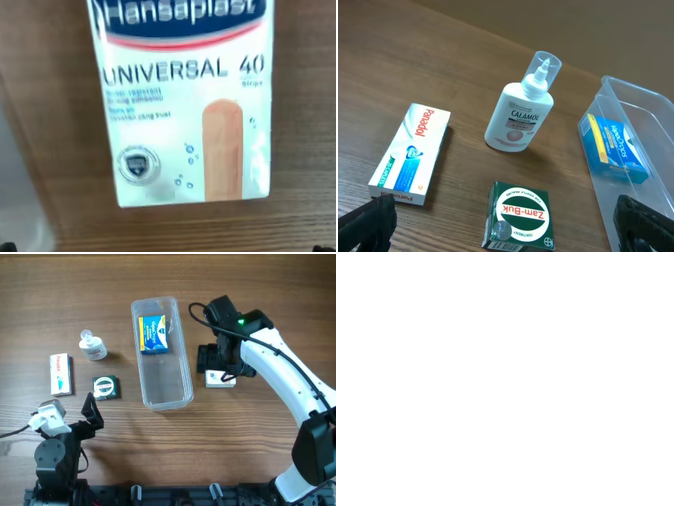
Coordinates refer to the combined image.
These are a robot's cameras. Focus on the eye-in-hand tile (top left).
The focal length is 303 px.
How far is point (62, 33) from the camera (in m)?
0.17
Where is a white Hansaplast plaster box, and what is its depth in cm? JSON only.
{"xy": [184, 93], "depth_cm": 13.8}
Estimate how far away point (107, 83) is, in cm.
13.7
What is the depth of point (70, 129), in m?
0.19
